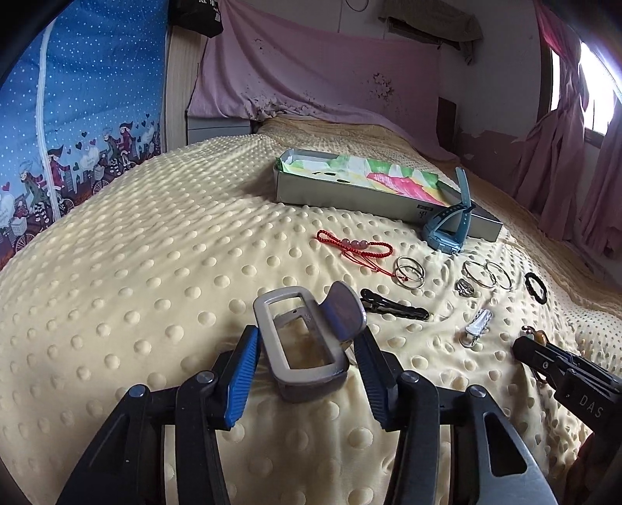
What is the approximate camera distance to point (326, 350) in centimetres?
10.8

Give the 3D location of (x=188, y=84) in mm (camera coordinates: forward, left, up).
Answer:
(997, 727, 1146)

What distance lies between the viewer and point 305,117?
1.173 m

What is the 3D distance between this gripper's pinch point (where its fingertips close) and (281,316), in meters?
0.018

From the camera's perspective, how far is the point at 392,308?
16.7 cm

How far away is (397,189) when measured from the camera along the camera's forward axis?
1.378ft

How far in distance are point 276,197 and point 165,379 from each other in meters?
0.239

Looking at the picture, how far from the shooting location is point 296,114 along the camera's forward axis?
117.3cm

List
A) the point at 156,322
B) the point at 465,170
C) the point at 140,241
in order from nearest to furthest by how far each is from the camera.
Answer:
1. the point at 156,322
2. the point at 140,241
3. the point at 465,170

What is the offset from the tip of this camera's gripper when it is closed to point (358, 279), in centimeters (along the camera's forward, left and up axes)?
(5.7, -4.1, 2.8)

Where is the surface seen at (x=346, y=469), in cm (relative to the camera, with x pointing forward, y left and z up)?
(7.8, -1.7, -8.8)

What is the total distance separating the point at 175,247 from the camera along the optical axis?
0.172 m

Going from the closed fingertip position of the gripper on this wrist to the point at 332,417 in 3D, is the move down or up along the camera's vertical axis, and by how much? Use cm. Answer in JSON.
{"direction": "down", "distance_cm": 3.6}

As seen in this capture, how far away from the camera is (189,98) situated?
1.067 meters

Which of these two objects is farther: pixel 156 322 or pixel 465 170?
pixel 465 170

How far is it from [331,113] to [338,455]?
150.5 cm

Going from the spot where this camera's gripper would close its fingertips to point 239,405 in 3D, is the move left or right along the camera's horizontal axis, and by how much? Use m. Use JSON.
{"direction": "left", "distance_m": 0.024}

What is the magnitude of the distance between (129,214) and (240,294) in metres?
0.178

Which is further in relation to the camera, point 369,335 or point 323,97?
point 323,97

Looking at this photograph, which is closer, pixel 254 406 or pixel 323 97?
pixel 254 406

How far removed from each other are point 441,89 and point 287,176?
1.946 meters

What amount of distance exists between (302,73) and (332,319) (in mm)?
1727

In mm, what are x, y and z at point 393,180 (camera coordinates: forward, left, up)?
(452, -181, 188)

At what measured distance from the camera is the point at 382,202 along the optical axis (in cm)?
26.3

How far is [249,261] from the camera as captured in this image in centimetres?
17.6

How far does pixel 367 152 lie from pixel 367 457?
2.838 feet

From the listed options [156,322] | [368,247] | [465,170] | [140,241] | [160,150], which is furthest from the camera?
[465,170]
